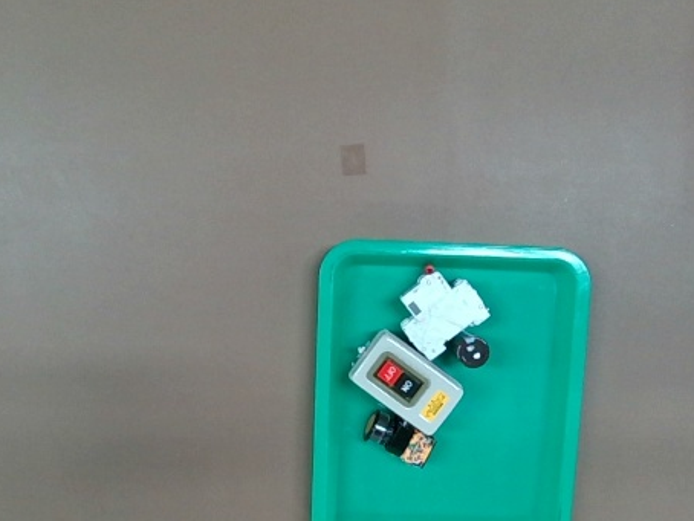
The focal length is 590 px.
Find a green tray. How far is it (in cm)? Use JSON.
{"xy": [494, 485], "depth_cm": 62.0}
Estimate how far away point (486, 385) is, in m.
0.609
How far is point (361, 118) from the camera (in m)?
0.581
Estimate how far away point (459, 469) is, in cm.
61.9
